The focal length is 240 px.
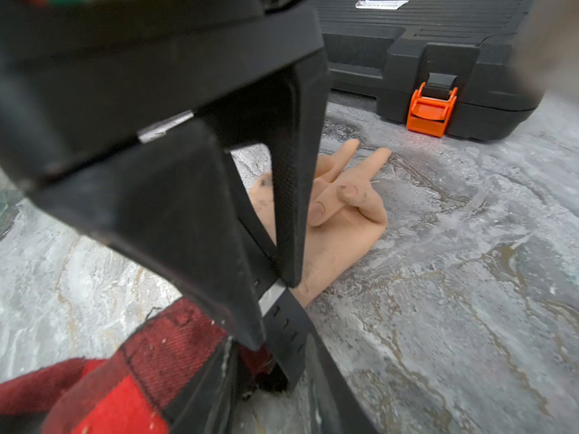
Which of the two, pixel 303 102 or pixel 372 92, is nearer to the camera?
pixel 303 102

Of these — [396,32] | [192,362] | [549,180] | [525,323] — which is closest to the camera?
[192,362]

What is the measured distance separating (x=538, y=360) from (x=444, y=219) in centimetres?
9.5

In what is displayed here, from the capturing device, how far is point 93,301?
173mm

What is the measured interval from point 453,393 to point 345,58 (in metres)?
0.312

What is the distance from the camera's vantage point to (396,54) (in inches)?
9.55

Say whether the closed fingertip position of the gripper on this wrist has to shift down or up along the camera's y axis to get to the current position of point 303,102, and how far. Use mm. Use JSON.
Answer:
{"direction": "up", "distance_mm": 75}

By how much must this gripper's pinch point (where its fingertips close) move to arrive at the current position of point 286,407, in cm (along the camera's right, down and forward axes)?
(0.4, 4.5, 3.4)

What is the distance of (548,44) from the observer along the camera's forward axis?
0.694ft

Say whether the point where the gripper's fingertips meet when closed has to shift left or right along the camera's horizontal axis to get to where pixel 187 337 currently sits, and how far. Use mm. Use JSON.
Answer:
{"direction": "left", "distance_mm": 35}

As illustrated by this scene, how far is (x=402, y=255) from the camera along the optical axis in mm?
185

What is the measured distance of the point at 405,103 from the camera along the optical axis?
0.263 meters

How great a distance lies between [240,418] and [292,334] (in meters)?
0.059

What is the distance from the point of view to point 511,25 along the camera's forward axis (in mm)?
244

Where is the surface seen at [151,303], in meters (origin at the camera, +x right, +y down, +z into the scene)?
(-0.100, 0.058, 0.169)

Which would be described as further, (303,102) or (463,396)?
(463,396)

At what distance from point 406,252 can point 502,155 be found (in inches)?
6.21

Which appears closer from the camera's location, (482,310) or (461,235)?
(482,310)

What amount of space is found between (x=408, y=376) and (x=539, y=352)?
0.073 m

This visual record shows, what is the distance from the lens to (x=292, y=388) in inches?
4.59

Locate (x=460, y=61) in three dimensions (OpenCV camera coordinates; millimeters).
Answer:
(152, -130, 225)

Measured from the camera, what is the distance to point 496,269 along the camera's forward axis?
0.574ft

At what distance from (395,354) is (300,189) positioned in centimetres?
12.2

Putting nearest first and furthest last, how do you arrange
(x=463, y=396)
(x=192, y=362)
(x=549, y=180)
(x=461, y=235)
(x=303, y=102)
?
1. (x=303, y=102)
2. (x=192, y=362)
3. (x=463, y=396)
4. (x=461, y=235)
5. (x=549, y=180)

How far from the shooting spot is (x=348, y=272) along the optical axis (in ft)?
0.585

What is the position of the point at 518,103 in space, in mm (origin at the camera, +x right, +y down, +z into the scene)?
(193, -90, 217)

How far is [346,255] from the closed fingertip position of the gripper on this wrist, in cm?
6.8
